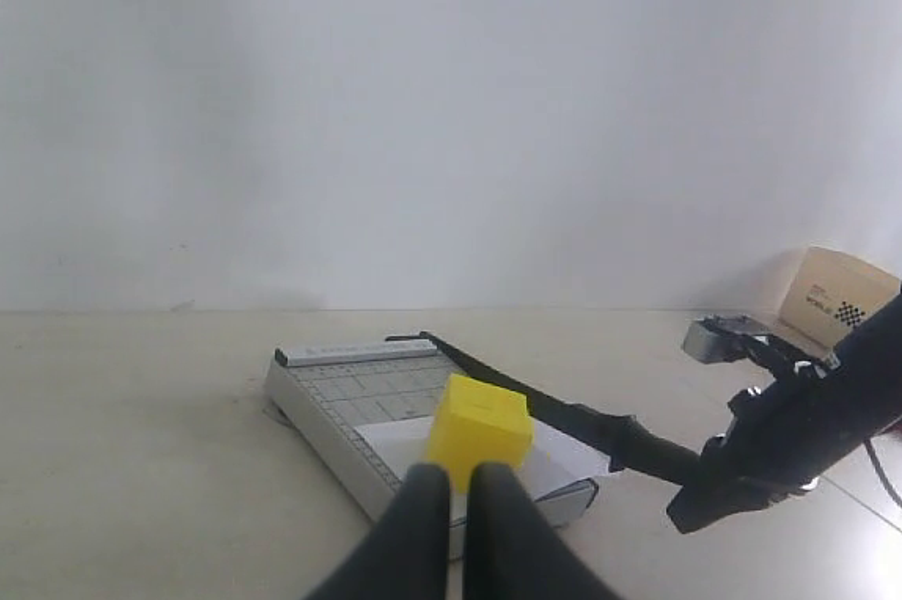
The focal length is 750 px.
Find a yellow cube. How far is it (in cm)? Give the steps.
Location: (483, 424)
Endpoints: (432, 424), (525, 453)
Apparent size = √((525 − 432)² + (453 − 424)²) = 97 px
Real size ≈ 6.8 cm
Depth = focal length × real size / apparent size = 750 × 6.8 / 97 = 52.6 cm
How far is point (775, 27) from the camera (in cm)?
100.3
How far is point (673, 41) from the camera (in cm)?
90.5
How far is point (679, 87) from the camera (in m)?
0.955
